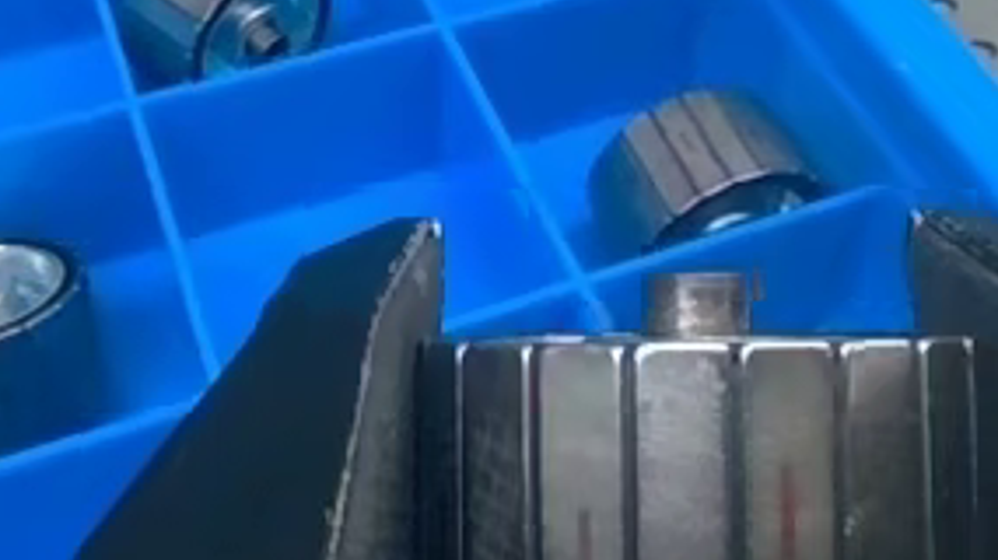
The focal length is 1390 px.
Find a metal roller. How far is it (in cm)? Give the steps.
Pixel: (695, 526)
Endpoints: (421, 509), (975, 509)
Size in the image = 975 − 421 = 554 px
Actual size ≈ 3.2 cm
Depth = focal length × actual size ÷ size in the image = 1390 × 3.2 ÷ 554 = 8.0 cm
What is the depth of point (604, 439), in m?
0.075
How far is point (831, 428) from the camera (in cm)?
7.5
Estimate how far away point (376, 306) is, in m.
0.081
